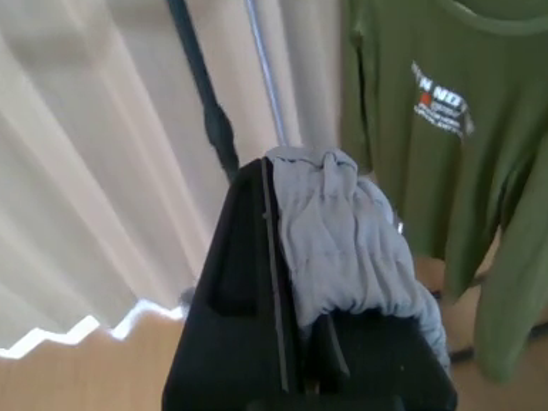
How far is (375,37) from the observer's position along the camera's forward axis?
0.533 meters

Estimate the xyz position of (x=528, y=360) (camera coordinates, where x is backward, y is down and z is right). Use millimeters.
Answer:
(-1107, 358, 587)

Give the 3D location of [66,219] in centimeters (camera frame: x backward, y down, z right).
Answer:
(-91.0, 2.8, -42.2)

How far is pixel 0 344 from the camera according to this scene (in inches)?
48.74

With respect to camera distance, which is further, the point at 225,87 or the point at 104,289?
the point at 104,289

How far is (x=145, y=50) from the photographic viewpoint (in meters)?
0.671

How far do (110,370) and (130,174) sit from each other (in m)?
0.657

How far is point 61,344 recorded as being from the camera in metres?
1.301

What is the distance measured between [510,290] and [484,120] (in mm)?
236

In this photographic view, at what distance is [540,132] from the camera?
18.34 inches

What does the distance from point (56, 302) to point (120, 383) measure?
28.1 cm

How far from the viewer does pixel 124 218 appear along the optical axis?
3.060 feet

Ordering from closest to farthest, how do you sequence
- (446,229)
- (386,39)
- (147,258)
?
(386,39) < (446,229) < (147,258)

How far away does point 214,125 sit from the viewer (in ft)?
1.423

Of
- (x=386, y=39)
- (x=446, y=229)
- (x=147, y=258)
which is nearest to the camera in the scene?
(x=386, y=39)

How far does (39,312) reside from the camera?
114.8cm

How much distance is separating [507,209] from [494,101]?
0.518 ft

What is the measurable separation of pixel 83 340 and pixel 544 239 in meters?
1.195

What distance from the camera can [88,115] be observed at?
0.738 meters

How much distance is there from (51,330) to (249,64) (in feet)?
3.137

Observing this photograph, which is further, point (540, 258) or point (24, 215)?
point (24, 215)

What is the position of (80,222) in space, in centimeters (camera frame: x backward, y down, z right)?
(-92.4, 3.4, -39.8)

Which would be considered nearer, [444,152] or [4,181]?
[444,152]
